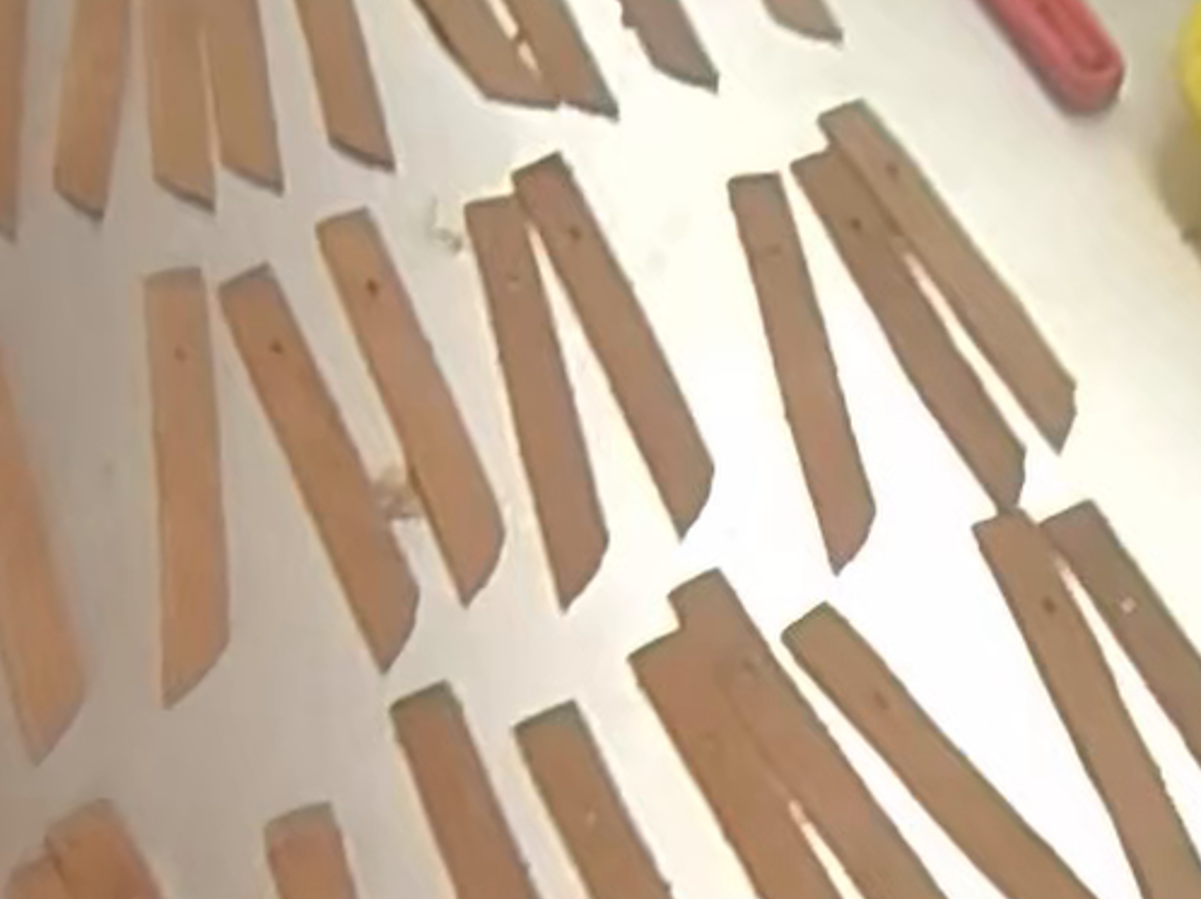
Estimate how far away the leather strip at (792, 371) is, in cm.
47.4
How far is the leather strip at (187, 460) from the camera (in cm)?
45.5
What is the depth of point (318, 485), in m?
0.457
